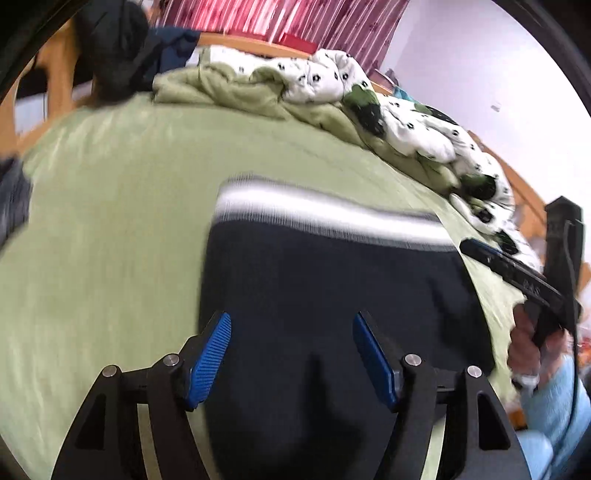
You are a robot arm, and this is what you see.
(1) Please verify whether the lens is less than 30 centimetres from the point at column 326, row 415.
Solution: Yep
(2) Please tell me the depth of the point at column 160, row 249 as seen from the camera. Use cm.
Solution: 20.0 centimetres
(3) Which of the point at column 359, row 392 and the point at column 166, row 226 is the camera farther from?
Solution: The point at column 166, row 226
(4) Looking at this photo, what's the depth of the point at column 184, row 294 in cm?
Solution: 18.0 centimetres
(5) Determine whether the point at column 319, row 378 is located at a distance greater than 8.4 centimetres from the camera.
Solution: Yep
